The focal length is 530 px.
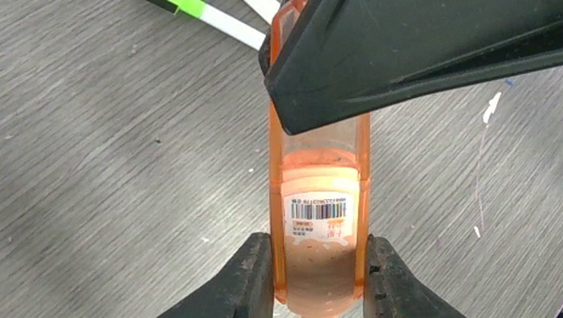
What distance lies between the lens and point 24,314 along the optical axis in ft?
0.778

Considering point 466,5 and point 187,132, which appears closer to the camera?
point 466,5

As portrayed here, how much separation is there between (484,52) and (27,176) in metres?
0.215

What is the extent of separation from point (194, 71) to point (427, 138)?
6.12 inches

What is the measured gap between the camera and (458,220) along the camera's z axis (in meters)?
0.340

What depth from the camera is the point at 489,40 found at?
0.316 feet

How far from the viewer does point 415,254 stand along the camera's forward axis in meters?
0.322

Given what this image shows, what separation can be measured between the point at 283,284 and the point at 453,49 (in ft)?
0.246

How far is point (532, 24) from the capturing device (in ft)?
0.314

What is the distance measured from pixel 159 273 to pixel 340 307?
0.143 meters

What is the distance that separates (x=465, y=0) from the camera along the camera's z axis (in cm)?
9.3

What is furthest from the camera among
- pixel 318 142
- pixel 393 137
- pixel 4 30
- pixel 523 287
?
pixel 523 287

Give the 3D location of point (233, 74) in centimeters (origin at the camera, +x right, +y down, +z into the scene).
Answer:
(-2.5, -4.6, 29.3)

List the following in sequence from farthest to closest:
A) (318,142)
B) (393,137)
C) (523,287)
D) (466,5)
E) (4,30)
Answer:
(523,287)
(393,137)
(4,30)
(318,142)
(466,5)

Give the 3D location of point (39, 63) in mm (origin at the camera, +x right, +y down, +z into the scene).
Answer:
(-112, -44, 256)

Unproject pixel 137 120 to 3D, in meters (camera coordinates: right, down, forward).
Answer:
(-0.071, -0.019, 0.269)

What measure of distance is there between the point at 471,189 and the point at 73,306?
252 mm

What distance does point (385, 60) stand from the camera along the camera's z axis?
3.86 inches

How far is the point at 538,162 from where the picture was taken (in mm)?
377

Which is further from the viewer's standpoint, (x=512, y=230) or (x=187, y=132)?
(x=512, y=230)

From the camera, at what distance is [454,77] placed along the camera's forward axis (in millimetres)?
97

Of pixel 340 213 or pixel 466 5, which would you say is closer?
pixel 466 5

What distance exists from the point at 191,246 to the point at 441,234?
16.2 cm
